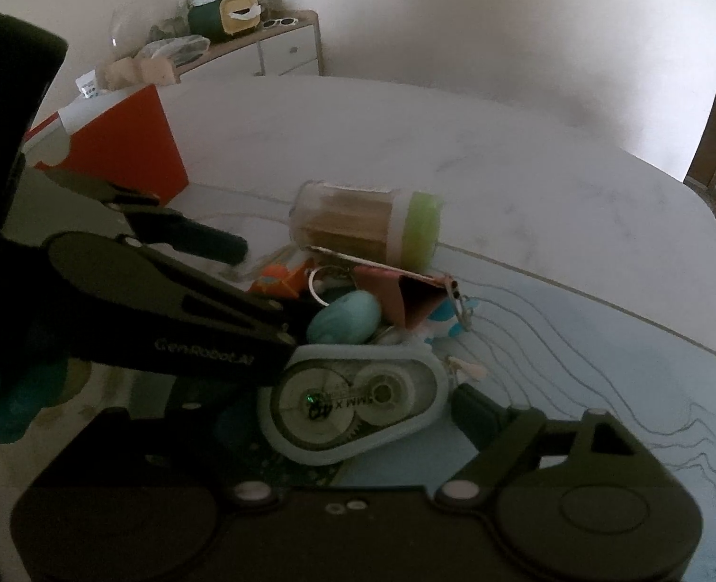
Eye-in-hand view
[INFO] nearer item, the correction tape dispenser vs point column 467, row 192: The correction tape dispenser.
[INFO] orange box position in the image: column 124, row 144
[INFO] viewer distance to point column 362, row 259: 18.3 centimetres.
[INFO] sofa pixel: Sofa not found.
[INFO] direct distance point column 418, row 250–the table mat at pixel column 577, row 362: 10.7 centimetres.
[INFO] depth at point column 383, row 414: 12.6 centimetres.
